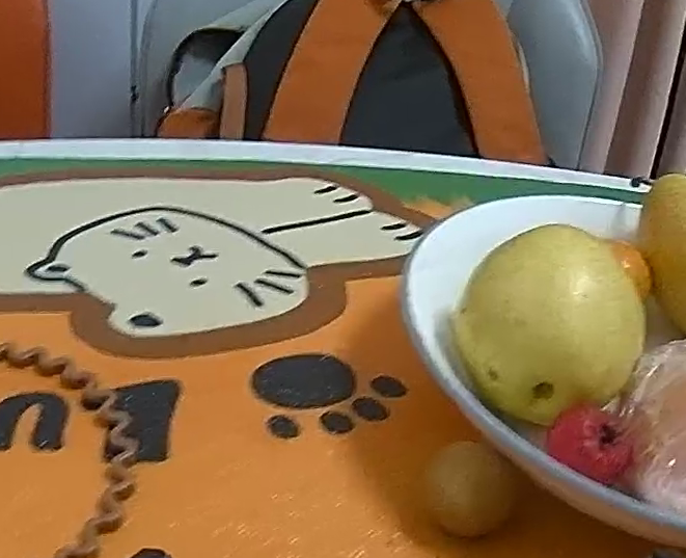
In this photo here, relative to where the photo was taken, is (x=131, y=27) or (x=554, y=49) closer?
(x=554, y=49)

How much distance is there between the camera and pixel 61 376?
10.18 inches

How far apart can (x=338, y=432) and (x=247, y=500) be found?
4.3 centimetres

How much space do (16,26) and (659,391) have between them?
866 mm

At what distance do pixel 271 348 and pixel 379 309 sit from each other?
0.173 ft

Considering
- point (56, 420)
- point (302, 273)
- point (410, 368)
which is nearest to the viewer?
point (56, 420)

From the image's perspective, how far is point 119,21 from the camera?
977 mm

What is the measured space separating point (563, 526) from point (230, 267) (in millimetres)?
184

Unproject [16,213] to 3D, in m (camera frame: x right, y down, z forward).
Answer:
(-0.167, -0.037, 0.371)

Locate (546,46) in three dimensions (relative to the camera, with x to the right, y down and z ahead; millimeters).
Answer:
(203, -243, 751)

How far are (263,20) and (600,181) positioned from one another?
1.347 ft

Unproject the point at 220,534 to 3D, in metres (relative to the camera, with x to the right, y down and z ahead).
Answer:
(-0.035, 0.071, 0.207)

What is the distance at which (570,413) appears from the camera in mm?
212

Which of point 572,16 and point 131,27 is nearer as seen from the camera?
point 572,16

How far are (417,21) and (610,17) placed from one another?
2.969ft

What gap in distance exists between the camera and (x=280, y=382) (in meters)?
0.269

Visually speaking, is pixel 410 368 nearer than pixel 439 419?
No

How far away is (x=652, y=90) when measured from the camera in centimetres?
150.8

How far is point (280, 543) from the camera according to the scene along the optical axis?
206 millimetres

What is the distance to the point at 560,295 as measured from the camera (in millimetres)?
220

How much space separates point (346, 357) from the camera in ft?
0.937

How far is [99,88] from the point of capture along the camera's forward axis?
3.315 feet

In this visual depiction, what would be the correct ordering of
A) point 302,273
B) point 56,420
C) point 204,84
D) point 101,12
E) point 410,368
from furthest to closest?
1. point 101,12
2. point 204,84
3. point 302,273
4. point 410,368
5. point 56,420
